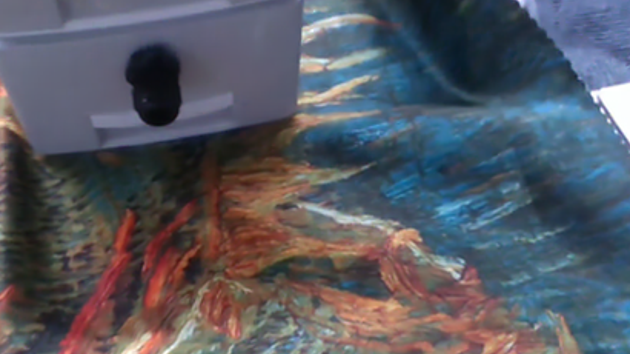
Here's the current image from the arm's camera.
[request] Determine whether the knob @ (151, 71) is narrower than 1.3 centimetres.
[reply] No
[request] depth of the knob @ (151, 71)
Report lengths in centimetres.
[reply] 35.2
